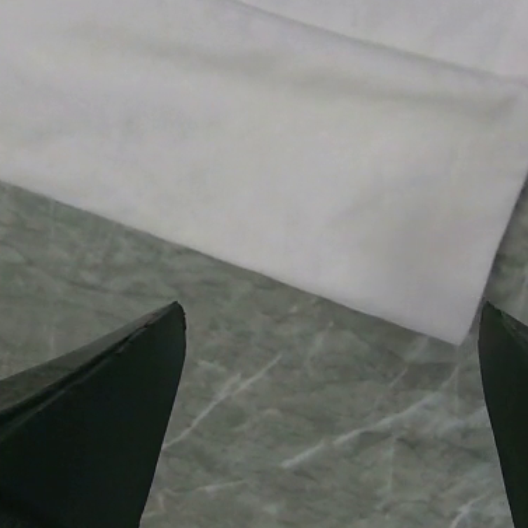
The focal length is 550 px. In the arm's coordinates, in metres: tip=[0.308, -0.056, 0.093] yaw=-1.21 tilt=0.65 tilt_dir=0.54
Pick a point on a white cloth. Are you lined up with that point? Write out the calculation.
White cloth: at (314, 102)
Spot straight below the gripper: (364, 251)
Gap right in the picture ≈ -0.020 m
Gap up in the picture ≈ 0.059 m
Picture right, in the arm's axes = (cos(yaw), sin(yaw)) = (cos(-1.21), sin(-1.21)) = (0.353, -0.936)
Picture up, in the arm's axes = (-sin(yaw), cos(yaw)) = (0.936, 0.353)
Move = gap right * picture right + gap up * picture up = -0.020 * (0.353, -0.936) + 0.059 * (0.936, 0.353) = (0.048, 0.040) m
Target = tip + move = (0.308, -0.056) + (0.048, 0.040) = (0.356, -0.016) m
Length of the move = sqrt(0.048^2 + 0.040^2) = 0.062 m
Lined up (within 0.02 m)? 0.062 >= 0.02, so no
